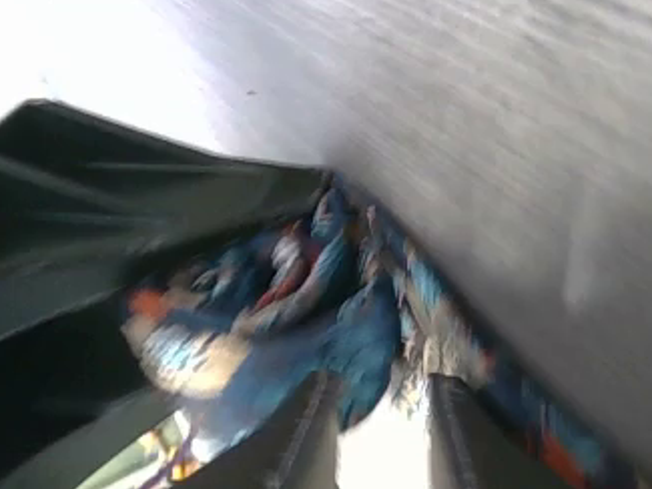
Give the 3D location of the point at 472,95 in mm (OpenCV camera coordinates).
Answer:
(24, -24, 126)

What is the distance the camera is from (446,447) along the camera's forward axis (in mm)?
123

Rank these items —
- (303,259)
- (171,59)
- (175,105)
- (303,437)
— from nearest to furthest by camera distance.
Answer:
(303,437) < (303,259) < (171,59) < (175,105)

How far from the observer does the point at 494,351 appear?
0.150 meters

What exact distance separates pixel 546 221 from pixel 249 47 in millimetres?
116

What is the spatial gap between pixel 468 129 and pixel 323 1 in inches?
1.88

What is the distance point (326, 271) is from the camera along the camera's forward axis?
0.164 meters

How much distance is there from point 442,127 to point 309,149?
0.070 meters

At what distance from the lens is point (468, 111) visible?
0.424 ft

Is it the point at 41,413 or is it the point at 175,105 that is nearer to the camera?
the point at 41,413

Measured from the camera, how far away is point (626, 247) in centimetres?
10.6

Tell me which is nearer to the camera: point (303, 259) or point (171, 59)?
point (303, 259)

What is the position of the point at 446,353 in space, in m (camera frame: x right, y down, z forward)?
(0.025, 0.022, 0.158)

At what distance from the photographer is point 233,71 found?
233mm

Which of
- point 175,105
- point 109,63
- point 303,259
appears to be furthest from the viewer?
point 109,63

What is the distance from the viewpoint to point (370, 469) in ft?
0.951

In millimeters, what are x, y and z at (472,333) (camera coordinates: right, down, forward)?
(29, 18, 153)

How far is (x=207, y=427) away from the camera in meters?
0.163

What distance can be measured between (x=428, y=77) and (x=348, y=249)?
4.7 centimetres

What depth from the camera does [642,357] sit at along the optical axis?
0.112 meters

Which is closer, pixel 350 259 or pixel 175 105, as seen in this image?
pixel 350 259

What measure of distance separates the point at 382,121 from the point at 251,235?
37mm

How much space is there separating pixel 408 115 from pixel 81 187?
3.10 inches
